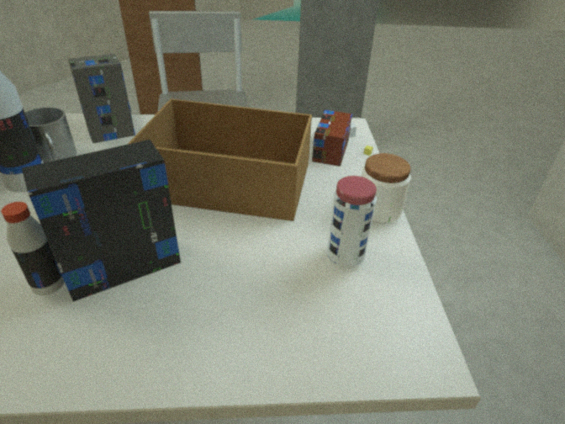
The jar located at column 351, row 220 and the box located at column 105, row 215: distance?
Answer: 34.3 cm or so.
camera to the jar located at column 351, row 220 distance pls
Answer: It's roughly 64.1 cm from the lens.
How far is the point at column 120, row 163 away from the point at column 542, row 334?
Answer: 174.7 cm or so.
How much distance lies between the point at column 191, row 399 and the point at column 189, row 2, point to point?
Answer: Estimated: 230.0 cm.
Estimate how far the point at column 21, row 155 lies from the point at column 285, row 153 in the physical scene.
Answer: 50.1 cm
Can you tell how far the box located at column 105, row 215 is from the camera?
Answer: The camera is 58.6 cm from the box located at column 105, row 215.
